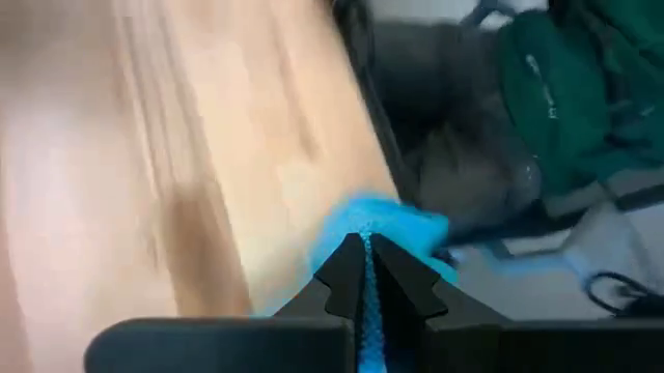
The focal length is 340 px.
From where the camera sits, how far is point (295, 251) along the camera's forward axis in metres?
0.268

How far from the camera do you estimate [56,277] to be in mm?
201

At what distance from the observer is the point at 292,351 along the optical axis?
1.40 inches

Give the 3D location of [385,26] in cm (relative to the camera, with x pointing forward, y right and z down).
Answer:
(40.2, 6.1, -19.7)

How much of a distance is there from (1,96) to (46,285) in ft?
0.426

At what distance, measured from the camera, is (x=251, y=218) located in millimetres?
263

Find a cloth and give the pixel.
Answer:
(380, 217)

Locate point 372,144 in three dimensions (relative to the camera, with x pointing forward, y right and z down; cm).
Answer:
(33.9, 3.8, -4.6)

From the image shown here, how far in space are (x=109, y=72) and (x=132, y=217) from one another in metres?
0.116

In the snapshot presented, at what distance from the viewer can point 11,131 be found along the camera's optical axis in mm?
216

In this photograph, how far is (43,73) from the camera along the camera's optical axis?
0.771ft

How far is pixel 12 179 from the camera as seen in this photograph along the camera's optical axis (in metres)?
0.208

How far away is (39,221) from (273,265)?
0.151 meters

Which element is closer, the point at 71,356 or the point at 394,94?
the point at 71,356

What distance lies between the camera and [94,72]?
0.819ft

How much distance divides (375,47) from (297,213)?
0.744ft

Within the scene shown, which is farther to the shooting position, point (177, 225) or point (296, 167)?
point (296, 167)

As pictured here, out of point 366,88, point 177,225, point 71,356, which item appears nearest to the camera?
point 71,356
